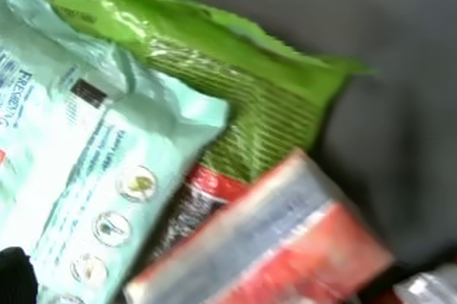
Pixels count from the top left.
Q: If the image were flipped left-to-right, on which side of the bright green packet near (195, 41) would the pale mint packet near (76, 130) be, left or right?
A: Right
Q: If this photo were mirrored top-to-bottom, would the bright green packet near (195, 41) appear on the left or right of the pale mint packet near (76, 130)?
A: Right
